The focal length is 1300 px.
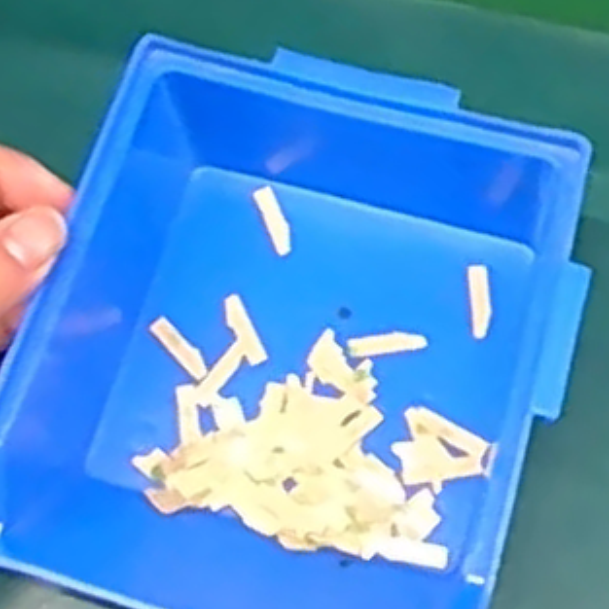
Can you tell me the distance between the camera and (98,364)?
14.69 inches

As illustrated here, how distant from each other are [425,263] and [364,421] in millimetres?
50

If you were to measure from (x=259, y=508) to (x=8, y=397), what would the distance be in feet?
0.256

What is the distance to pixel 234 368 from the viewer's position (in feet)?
1.215

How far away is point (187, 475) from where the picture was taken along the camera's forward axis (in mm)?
360

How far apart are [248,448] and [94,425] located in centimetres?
4.3

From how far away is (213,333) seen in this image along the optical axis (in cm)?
37.4

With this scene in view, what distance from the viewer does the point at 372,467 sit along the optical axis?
358 mm

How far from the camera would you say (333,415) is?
36.3 cm

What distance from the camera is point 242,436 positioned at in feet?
1.192

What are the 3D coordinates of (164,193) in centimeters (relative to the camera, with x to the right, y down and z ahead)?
(-4.1, -3.3, 39.1)

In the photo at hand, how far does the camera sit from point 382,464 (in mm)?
358

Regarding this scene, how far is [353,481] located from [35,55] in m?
0.178

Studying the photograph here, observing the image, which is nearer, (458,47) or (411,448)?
(411,448)

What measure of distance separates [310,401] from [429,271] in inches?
2.02

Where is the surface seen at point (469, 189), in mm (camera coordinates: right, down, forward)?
(49, -34, 385)

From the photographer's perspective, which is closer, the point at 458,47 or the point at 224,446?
the point at 224,446

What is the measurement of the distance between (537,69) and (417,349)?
102 mm

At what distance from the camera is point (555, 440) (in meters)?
0.358

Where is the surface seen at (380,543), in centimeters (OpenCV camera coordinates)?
(2.0, 6.3, 35.0)
